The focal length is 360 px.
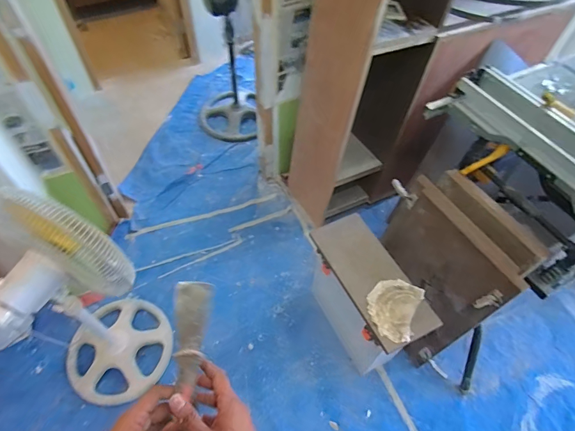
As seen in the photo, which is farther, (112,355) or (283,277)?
(283,277)

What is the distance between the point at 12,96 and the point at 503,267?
1.544 m

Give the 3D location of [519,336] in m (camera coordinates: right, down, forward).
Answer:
(0.951, 0.499, 1.568)

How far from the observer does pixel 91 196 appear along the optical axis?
4.924 feet

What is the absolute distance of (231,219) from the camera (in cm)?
188.5

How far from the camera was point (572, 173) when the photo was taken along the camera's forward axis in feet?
3.007

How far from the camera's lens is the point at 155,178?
205.5 cm

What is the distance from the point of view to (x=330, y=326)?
62.38 inches

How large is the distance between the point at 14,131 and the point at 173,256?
2.722 feet

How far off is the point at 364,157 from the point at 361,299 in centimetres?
68.7

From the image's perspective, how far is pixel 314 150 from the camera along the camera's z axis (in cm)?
165.8

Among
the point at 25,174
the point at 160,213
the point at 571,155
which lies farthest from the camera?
the point at 160,213

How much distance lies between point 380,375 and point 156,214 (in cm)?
130.6

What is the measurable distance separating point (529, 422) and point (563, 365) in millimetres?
295

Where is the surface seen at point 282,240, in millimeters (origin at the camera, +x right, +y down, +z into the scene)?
(-30, 123, 1830)

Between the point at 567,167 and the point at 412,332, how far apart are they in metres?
0.582

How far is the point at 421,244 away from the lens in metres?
1.290

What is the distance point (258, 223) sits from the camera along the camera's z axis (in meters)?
1.884

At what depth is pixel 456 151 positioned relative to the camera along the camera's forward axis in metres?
1.311

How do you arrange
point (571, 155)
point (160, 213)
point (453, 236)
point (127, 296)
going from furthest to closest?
point (160, 213) → point (127, 296) → point (453, 236) → point (571, 155)

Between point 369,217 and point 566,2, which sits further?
point 369,217

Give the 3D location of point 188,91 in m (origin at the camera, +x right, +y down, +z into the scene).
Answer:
(-0.692, -0.859, 2.493)

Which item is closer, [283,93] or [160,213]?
[283,93]
